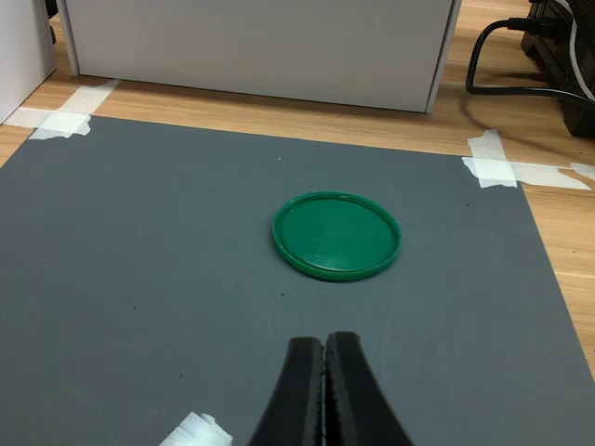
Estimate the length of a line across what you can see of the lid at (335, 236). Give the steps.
Real size ≈ 8.8 cm
Edge pixels: (272, 236), (401, 236)
Size in pixels = 401 - 272 = 129 px
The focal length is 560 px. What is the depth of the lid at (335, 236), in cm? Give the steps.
Distance = focal length × real size / size in pixels = 560 × 8.8 / 129 = 38.2 cm
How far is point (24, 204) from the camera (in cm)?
39.8
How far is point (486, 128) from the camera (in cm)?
52.7
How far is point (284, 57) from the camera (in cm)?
52.5
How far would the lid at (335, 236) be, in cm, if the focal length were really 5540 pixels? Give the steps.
Distance = focal length × real size / size in pixels = 5540 × 8.8 / 129 = 377.9 cm
